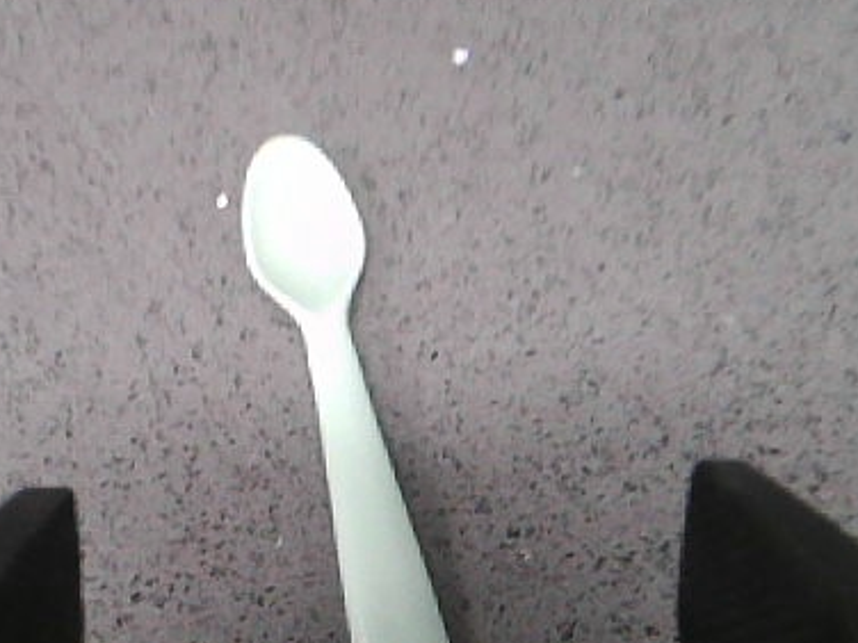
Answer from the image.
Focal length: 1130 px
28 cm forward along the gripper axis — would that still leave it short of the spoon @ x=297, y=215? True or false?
false

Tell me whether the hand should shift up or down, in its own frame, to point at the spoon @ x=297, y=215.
down

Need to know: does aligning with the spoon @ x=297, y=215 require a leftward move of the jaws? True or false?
true

